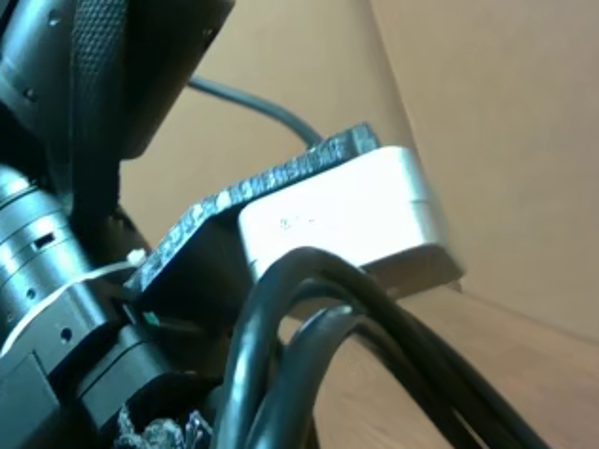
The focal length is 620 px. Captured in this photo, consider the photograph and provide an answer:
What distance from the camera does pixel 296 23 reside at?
98.9 centimetres

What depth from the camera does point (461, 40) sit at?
0.732 m

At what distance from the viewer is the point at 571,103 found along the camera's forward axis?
0.618 meters

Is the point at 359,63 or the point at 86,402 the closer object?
the point at 86,402

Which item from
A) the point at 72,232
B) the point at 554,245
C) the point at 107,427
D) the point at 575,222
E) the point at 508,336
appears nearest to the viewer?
the point at 107,427

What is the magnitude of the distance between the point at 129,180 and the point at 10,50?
0.781 meters

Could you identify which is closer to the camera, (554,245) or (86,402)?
(86,402)

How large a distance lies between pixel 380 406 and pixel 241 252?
0.680 meters

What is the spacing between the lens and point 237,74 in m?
0.968

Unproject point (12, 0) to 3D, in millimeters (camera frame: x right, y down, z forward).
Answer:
(-85, -66, 172)

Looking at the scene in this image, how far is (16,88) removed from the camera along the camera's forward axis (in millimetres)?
169

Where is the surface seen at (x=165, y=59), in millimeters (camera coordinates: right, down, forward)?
(-40, -49, 178)

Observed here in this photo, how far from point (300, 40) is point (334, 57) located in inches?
2.43

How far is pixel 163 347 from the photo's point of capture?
0.456 feet

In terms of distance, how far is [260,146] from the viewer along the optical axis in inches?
38.75

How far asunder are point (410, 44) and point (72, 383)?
31.01 inches

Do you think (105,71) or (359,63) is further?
(359,63)

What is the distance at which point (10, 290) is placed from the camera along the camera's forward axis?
0.536 feet

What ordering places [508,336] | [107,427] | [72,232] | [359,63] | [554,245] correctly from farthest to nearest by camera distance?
[359,63], [508,336], [554,245], [72,232], [107,427]

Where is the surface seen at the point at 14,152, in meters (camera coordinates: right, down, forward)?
(-0.094, -0.024, 0.191)

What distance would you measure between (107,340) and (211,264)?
3.7 centimetres

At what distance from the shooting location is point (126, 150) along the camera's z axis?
0.615 ft

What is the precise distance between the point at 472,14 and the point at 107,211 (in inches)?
23.97
